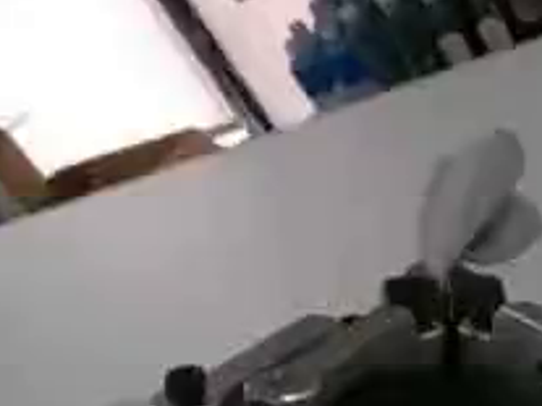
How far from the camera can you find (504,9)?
4.378 feet

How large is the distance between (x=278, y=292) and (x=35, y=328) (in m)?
0.229

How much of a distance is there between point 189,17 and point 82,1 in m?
0.364

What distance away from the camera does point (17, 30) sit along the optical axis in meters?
2.770

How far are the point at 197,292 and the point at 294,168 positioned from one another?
11.0 centimetres

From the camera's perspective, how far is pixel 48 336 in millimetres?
618

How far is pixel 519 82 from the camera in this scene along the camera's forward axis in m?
0.499

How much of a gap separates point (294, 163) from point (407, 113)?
8.8 centimetres

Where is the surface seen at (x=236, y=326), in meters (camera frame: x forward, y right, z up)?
(0.481, -0.016, -0.064)

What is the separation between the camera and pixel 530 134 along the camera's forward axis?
1.476ft

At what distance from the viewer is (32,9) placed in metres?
2.683

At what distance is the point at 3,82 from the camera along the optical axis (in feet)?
9.695

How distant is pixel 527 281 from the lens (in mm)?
365

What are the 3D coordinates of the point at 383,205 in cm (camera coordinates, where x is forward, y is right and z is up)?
(48.6, 6.4, -0.1)

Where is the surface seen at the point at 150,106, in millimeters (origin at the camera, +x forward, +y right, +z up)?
(2742, -358, 301)

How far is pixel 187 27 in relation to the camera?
242.9cm
